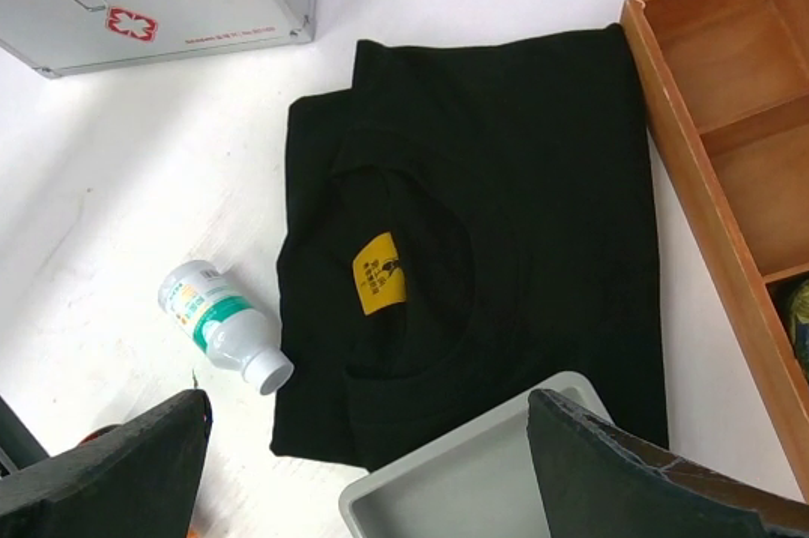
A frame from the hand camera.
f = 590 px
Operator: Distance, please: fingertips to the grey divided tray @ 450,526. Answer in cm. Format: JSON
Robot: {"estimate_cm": 20.6}
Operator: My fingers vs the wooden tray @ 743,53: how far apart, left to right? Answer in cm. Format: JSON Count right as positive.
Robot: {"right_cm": 21.9}
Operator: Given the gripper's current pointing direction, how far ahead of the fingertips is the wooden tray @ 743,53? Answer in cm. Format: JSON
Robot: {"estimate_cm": 26.0}
